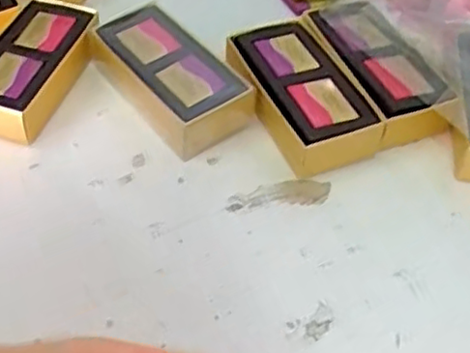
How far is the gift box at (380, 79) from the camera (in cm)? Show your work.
Opposite edges: (344, 6), (427, 137)
Actual span ≈ 10.3 cm
Span in pixels = √((427 − 344)² + (137 − 6)²) = 155 px
Focal length ≈ 680 px
Distance from the camera = focal length × actual span ÷ span in pixels = 680 × 10.3 ÷ 155 = 45.2 cm
